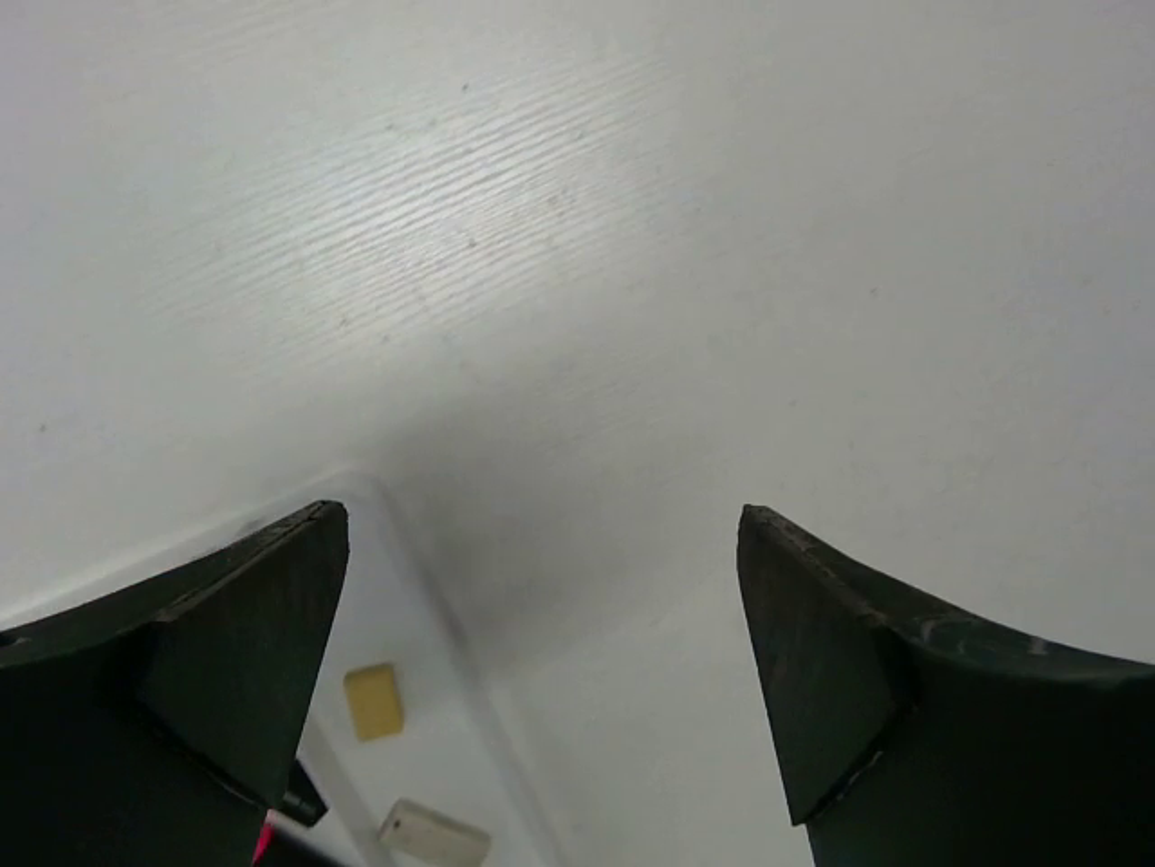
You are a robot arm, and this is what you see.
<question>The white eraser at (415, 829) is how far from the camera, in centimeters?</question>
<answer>36.7 centimeters</answer>
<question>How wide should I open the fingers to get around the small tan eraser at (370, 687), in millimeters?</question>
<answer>24 millimeters</answer>
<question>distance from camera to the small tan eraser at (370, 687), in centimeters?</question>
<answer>34.8 centimeters</answer>
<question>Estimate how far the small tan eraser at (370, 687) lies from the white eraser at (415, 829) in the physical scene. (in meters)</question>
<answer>0.086 meters</answer>
